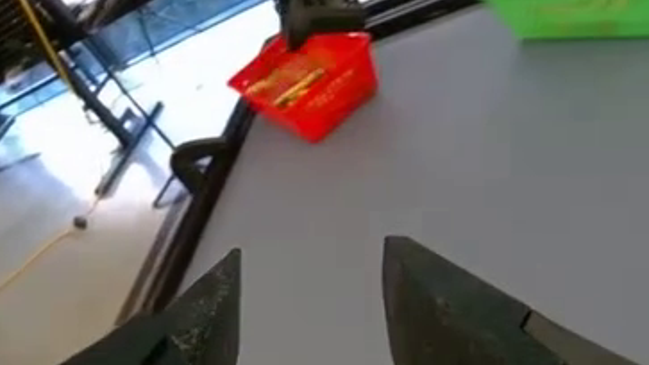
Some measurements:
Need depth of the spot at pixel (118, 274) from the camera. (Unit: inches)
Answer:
89.3
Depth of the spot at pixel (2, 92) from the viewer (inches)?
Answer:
157.4
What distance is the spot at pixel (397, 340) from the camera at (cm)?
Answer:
9.8
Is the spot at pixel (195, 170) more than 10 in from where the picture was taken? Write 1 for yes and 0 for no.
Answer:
1
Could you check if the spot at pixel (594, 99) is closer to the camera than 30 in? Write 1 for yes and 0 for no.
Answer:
1
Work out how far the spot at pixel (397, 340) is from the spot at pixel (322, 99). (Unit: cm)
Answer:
47.0
